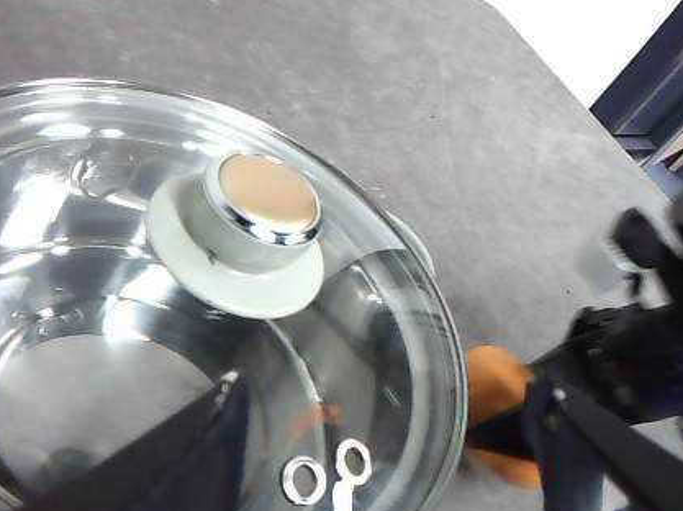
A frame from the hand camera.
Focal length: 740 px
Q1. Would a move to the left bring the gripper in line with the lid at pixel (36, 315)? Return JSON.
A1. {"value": true}

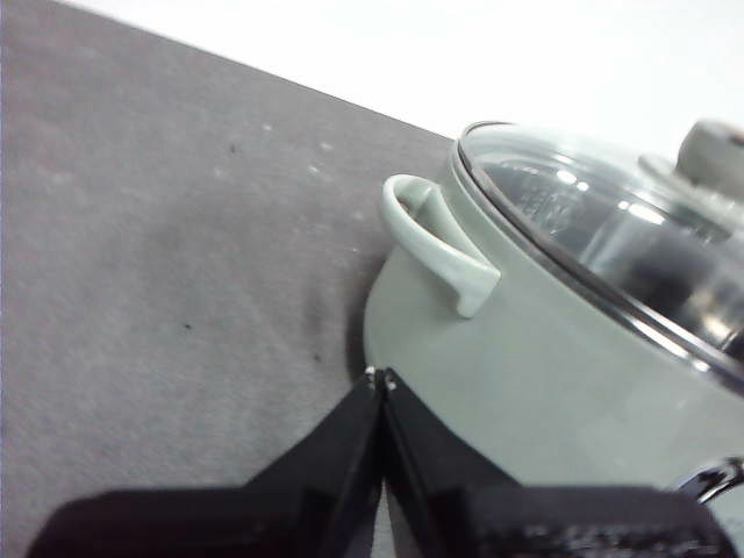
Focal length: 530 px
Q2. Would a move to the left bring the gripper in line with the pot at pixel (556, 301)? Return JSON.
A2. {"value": false}

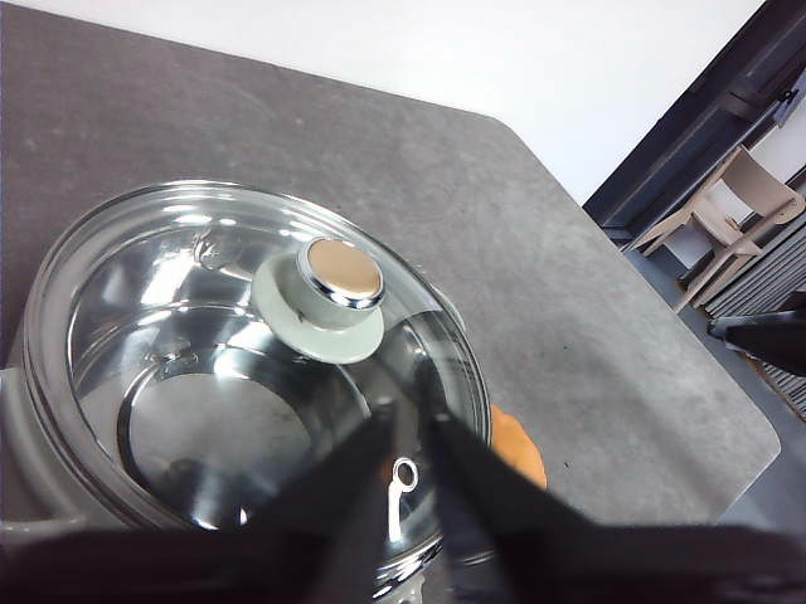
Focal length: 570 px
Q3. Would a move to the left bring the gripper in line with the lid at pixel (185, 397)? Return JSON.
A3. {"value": true}

